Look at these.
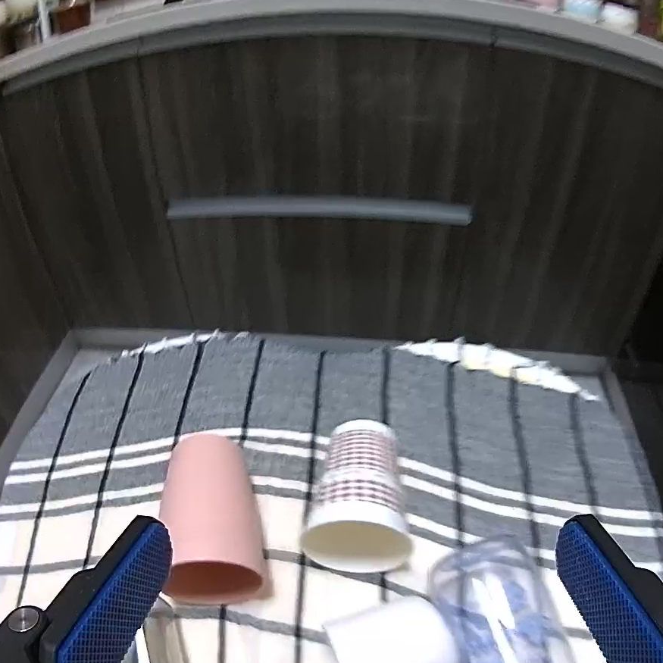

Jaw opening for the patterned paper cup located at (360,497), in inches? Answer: 2.4 inches.
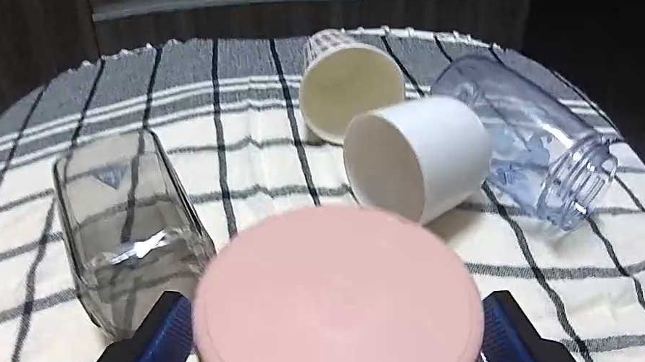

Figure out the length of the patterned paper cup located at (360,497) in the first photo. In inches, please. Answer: 4.3 inches.
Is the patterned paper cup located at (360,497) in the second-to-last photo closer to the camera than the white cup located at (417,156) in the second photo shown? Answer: No.
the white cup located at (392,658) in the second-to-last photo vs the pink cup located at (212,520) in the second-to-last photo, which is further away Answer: The pink cup.
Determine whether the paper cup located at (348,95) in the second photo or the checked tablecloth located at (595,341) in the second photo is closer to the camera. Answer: The checked tablecloth.
